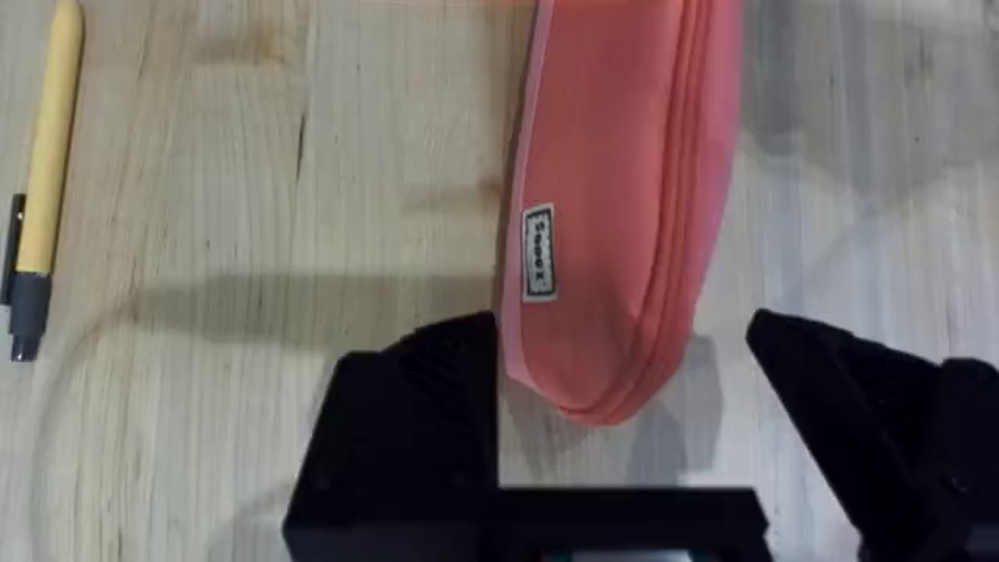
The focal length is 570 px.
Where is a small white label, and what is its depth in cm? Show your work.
Location: (537, 252)
Edges: (540, 205), (540, 300)
Apparent size = 300 - 205 = 95 px
True size ≈ 3.7 cm
Distance = focal length * true size / apparent size = 570 * 3.7 / 95 = 22.2 cm
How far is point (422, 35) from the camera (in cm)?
26.6
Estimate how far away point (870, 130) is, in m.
0.313
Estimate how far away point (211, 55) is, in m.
0.246
